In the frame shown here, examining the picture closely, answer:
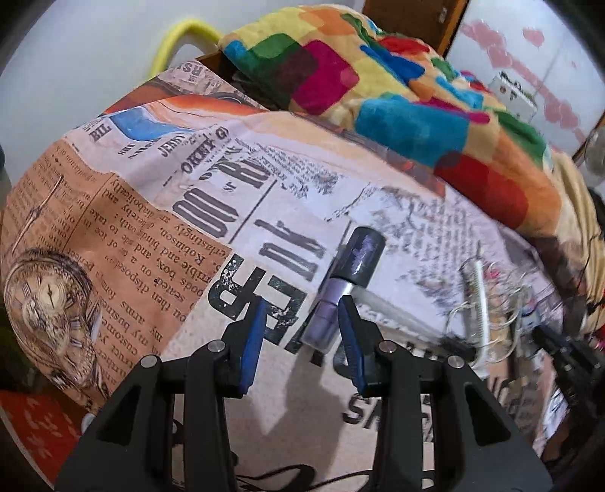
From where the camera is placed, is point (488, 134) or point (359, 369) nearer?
point (359, 369)

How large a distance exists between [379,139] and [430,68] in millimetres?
335

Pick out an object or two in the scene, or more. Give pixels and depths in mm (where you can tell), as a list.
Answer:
- purple bottle [340, 291]
- newspaper-print bedsheet [124, 242]: 151 mm

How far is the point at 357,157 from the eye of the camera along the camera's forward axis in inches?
9.04

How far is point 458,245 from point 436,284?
0.056 m

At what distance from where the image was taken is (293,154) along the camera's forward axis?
220mm

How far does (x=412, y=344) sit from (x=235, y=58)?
0.582 meters

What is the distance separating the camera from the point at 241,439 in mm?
102

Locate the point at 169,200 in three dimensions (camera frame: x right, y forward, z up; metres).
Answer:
(-0.116, 0.175, 0.038)

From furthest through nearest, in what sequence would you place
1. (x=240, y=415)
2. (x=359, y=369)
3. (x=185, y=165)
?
1. (x=185, y=165)
2. (x=240, y=415)
3. (x=359, y=369)

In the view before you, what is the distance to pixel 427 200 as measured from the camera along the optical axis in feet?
0.694

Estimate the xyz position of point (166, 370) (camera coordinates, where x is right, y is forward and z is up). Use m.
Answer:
(-0.050, 0.065, -0.046)

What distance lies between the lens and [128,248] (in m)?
0.150

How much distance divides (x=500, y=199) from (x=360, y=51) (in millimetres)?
389

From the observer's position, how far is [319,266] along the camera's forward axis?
165 mm

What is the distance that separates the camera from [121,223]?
15.6 centimetres

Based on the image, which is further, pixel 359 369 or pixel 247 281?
pixel 247 281

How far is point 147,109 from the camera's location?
0.221m
